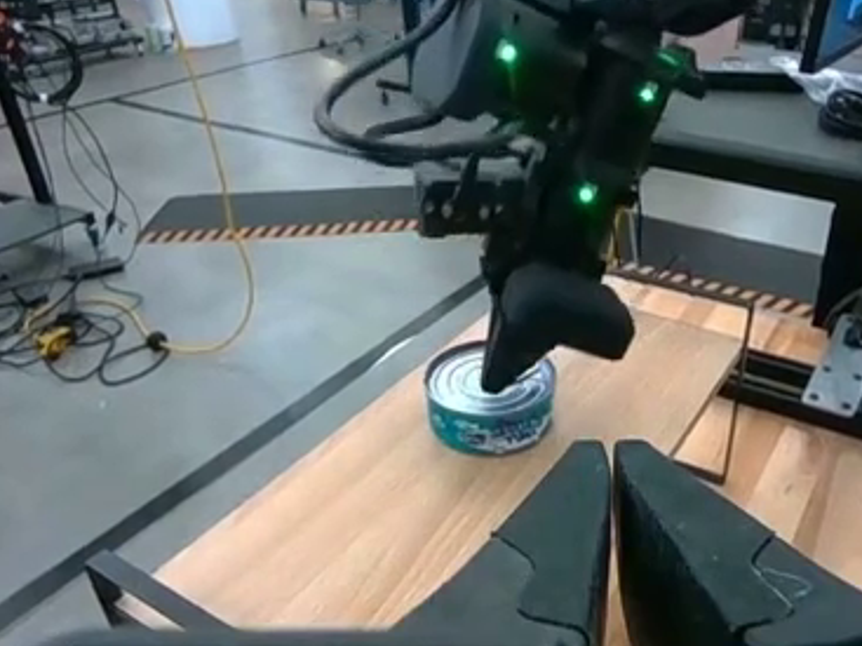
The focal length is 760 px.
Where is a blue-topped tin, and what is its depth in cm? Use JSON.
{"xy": [492, 400], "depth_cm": 47.3}
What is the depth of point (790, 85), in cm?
122.7
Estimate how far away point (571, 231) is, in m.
0.41
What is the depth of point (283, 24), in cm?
616.5
